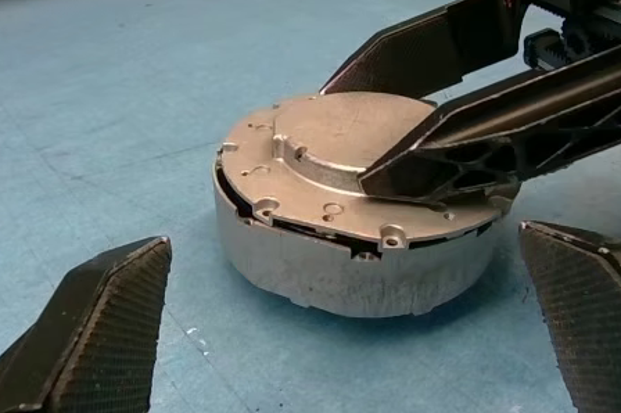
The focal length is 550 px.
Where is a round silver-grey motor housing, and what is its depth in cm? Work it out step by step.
Location: (343, 252)
Edge pixels: (216, 205), (509, 205)
Size in pixels = 509 - 216 = 293 px
True size ≈ 8.3 cm
Depth = focal length × true size / size in pixels = 550 × 8.3 / 293 = 15.6 cm
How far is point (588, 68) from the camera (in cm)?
13.2
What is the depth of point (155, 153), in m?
0.256
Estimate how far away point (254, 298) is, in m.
0.176
